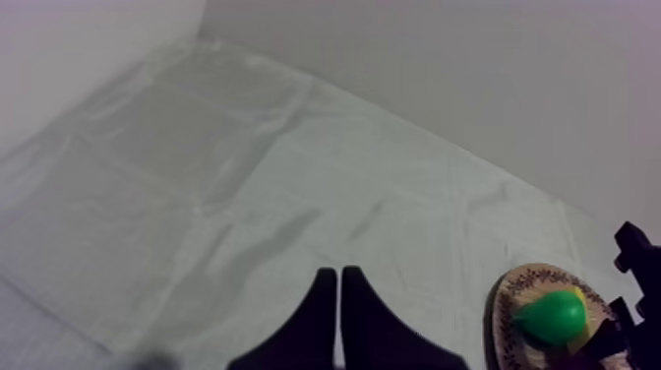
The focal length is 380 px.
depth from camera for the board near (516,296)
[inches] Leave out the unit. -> 16
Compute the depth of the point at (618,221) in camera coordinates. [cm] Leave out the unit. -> 68
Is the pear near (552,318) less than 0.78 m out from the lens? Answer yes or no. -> yes
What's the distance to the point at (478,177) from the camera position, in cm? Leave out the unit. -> 61
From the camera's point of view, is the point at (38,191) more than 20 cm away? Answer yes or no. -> yes
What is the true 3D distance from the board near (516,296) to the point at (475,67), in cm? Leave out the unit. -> 39
